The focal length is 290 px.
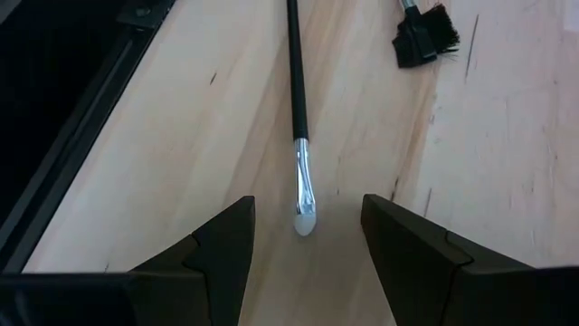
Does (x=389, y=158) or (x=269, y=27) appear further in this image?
(x=269, y=27)

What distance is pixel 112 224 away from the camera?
116 mm

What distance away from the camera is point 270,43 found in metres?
0.134

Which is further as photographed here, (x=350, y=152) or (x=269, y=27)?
(x=269, y=27)

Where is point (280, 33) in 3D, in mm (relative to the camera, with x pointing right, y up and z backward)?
(-4, 58, -135)

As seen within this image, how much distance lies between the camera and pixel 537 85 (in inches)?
4.40

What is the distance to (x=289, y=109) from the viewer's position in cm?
12.2

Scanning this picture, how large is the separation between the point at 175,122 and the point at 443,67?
0.114 m

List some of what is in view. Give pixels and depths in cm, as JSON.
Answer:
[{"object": "thin black brush", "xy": [298, 118], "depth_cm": 11.7}]

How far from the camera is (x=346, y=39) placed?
12.9 centimetres

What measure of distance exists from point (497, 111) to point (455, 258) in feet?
0.250

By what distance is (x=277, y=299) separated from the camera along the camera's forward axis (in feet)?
0.326

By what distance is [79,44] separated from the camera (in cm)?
14.7

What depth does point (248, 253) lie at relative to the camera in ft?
0.302

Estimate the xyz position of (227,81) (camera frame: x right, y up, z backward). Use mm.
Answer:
(-27, 35, -130)

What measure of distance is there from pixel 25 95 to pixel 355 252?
6.57 inches

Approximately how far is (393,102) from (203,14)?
0.331ft
